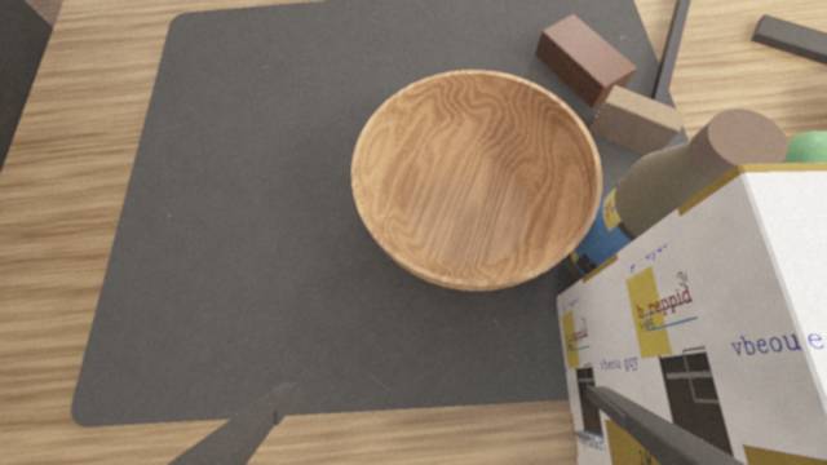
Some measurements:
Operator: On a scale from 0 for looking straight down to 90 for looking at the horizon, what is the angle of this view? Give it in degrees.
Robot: 22
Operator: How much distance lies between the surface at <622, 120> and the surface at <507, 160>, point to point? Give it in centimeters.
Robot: 10
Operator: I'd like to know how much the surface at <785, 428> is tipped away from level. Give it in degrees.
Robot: 90
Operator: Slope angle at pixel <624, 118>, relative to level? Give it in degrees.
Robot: 89
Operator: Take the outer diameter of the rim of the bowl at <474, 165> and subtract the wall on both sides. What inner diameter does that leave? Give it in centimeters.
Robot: 16
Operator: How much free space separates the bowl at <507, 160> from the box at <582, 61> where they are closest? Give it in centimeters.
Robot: 8
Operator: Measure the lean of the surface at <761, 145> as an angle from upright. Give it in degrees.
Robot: 90
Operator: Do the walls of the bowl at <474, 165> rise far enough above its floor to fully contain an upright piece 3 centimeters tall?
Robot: yes
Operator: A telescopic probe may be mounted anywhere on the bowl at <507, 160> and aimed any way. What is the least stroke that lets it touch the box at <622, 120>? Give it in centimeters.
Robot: 6
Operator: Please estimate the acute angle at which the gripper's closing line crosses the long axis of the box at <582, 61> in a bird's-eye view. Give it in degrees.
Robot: 57
